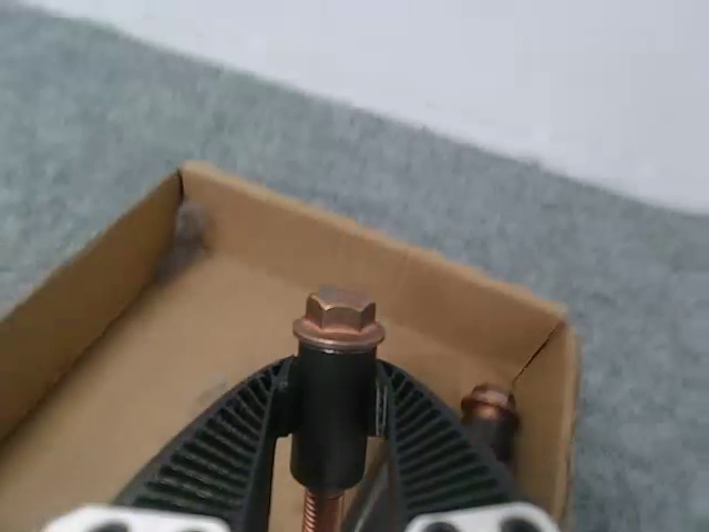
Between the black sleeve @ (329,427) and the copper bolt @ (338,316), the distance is 25 mm.
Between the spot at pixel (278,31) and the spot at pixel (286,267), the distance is 159 mm.
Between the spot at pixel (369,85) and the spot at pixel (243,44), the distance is 81 mm.
